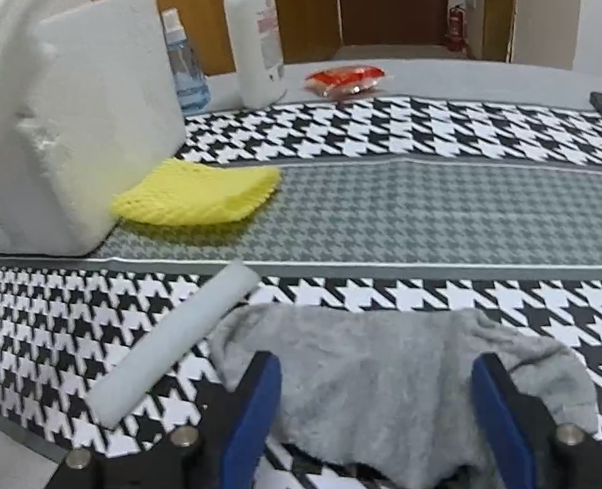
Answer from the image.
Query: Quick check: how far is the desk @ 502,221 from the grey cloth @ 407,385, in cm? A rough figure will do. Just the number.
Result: 12
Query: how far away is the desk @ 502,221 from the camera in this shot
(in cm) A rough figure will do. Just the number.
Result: 20
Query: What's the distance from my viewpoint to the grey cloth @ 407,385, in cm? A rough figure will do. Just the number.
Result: 13
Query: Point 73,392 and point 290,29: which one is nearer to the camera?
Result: point 73,392
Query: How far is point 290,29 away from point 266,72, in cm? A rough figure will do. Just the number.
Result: 200
